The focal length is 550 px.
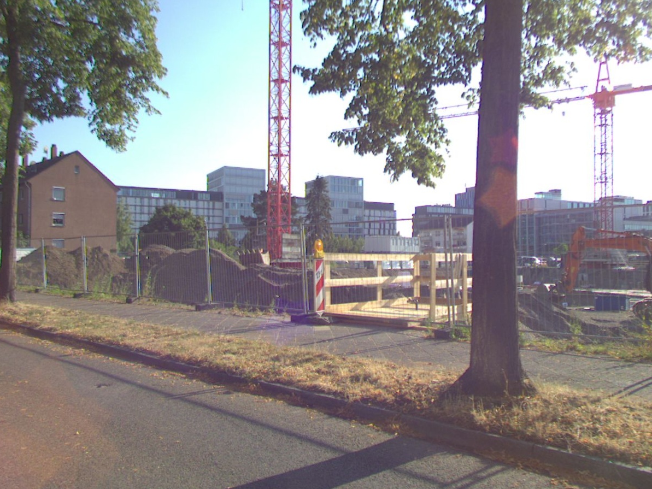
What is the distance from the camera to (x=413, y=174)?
353 inches

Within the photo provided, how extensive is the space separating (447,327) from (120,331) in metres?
6.13

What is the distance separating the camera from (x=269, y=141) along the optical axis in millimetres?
67460

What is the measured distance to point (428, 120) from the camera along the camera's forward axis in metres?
7.14

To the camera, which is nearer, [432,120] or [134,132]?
[432,120]

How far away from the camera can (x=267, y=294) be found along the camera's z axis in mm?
27335

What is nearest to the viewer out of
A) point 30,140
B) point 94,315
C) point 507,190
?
point 507,190

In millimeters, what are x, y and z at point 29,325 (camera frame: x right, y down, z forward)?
(-6348, 1677, 11830)

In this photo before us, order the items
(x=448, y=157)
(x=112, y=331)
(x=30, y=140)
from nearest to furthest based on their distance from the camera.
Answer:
(x=448, y=157), (x=112, y=331), (x=30, y=140)

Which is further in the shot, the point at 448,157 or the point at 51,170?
the point at 51,170

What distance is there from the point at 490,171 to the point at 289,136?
63844 millimetres

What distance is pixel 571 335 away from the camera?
2597 cm

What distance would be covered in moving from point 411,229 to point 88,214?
60.0 meters

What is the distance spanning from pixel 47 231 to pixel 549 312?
170 feet

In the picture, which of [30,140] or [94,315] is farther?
[30,140]

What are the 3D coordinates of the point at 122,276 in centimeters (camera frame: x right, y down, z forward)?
(-1520, 228, 4106)

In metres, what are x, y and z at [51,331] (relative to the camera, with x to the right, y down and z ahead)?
(-5.41, 1.66, 10.87)

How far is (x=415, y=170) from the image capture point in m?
8.86

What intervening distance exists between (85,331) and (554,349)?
19047 mm

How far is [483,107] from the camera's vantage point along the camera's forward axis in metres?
5.13

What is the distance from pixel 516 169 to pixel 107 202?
65.0 m

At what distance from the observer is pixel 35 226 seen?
190 ft

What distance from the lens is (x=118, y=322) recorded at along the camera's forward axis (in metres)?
12.1
